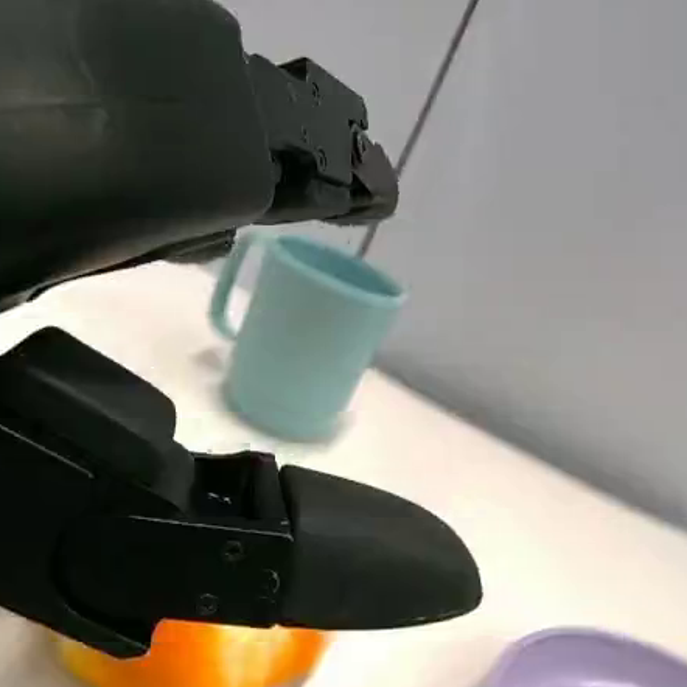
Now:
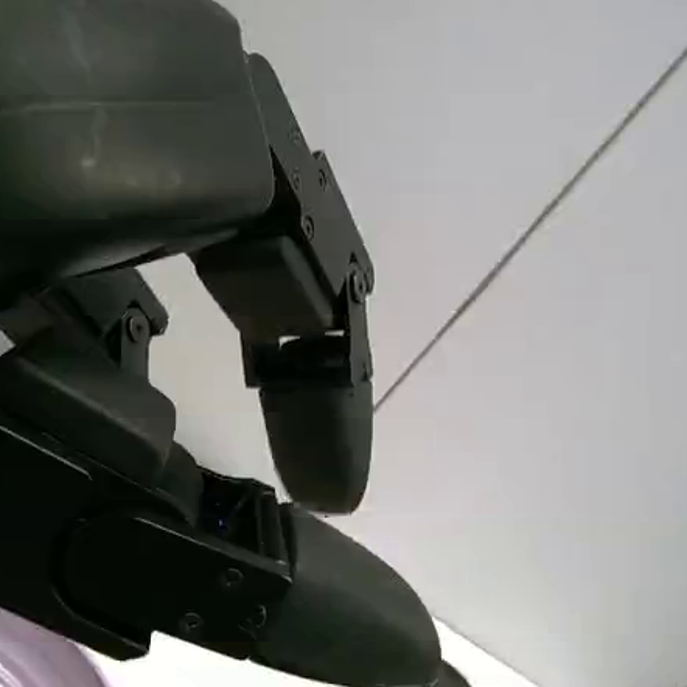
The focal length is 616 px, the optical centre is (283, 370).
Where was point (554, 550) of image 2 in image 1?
out of view
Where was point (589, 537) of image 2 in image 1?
out of view
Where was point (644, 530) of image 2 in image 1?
out of view
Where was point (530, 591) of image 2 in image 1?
out of view
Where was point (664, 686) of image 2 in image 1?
out of view
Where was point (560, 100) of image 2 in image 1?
out of view
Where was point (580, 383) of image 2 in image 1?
out of view
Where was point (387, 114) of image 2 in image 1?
out of view
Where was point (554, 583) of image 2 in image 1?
out of view
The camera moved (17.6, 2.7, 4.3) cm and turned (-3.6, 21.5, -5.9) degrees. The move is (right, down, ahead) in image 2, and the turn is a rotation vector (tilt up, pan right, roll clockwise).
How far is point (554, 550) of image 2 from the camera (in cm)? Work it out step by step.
Match in image 1: out of view, so can't triangulate
Estimated depth ≈ 46.0 cm
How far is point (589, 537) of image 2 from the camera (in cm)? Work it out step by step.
Match in image 1: out of view, so can't triangulate
Estimated depth ≈ 45.0 cm
